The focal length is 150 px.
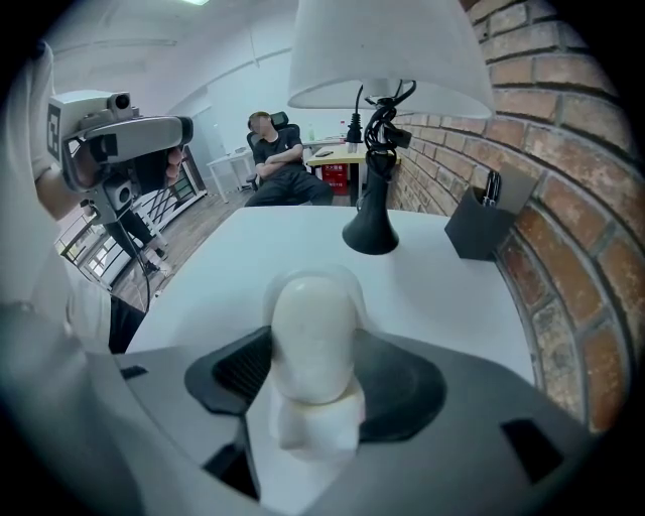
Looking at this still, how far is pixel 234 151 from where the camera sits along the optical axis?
210.2 centimetres

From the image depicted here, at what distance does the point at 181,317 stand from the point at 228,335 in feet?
0.319

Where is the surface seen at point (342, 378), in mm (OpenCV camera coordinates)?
(18, 84, 88)

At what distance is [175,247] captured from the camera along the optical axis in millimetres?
1626

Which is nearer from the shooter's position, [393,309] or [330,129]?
[393,309]

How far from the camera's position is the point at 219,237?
31.5cm

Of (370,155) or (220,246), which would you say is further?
(220,246)

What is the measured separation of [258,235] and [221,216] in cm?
220.5

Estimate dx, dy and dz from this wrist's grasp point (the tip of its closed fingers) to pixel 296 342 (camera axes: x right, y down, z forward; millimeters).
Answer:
(-4, -4, -26)

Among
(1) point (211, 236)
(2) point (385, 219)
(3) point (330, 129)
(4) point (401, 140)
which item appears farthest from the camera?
(3) point (330, 129)

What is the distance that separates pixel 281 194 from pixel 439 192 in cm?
104.3

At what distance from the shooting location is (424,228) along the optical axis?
0.265 m

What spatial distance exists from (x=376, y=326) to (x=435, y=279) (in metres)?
0.117

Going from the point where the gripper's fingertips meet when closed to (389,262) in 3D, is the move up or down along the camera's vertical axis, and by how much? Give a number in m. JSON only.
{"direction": "up", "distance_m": 0.045}

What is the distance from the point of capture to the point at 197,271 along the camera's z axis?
0.799 ft

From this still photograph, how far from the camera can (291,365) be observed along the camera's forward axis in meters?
0.083

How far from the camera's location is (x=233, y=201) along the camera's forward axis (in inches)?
91.40

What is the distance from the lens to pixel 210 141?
203.3 cm

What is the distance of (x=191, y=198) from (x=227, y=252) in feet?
11.929

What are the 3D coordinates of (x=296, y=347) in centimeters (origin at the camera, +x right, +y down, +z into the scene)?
(-1.1, 5.2, 8.1)

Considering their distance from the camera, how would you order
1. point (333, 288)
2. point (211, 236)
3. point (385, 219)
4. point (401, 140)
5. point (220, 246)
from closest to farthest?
1. point (333, 288)
2. point (401, 140)
3. point (385, 219)
4. point (220, 246)
5. point (211, 236)

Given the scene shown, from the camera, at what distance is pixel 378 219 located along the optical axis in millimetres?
217

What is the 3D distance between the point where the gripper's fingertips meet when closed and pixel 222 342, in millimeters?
129

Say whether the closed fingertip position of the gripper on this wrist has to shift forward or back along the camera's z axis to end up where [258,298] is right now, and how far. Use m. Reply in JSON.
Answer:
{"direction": "forward", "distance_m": 0.089}

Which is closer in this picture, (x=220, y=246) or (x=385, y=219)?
(x=385, y=219)

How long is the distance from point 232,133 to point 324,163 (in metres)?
2.246

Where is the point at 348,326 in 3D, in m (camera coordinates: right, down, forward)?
(0.020, 0.043, 0.088)
